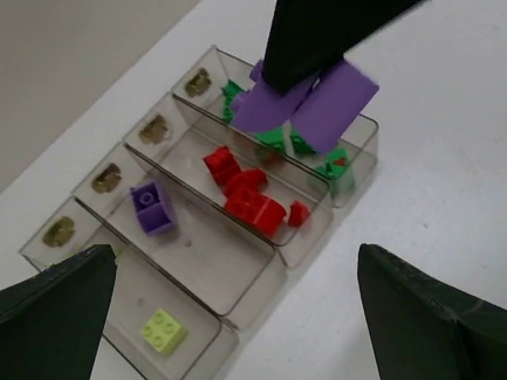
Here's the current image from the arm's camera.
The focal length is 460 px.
After a vertical flip (top swapped with bottom), which half of the image would the green lego @ 162,331 be in, left or right?
left
From the camera's view, the space between the green lego @ 162,331 and the small red lego @ 253,179 lies on which side of the small red lego @ 253,179, left or right?
left
